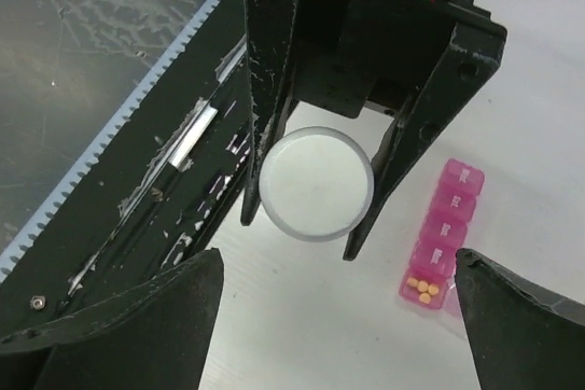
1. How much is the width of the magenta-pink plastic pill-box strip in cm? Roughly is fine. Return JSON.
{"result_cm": 4}
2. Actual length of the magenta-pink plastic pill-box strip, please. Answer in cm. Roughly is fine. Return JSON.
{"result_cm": 14}
